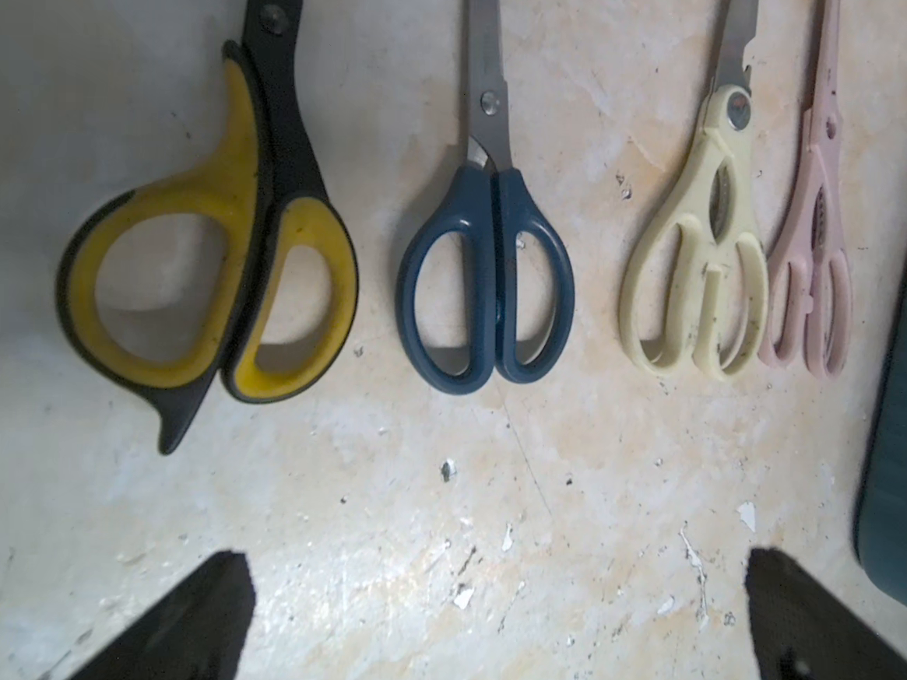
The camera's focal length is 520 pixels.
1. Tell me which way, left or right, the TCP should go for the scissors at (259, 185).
Left for the scissors at (259, 185).
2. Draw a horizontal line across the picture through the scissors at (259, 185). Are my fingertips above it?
No.
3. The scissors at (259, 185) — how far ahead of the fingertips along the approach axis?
About 7 centimeters, forward only.
